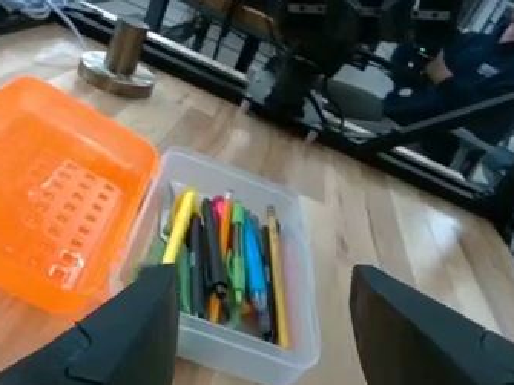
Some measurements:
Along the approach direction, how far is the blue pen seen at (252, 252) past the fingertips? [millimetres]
251

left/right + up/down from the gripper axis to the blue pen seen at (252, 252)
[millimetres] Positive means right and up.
8, -109

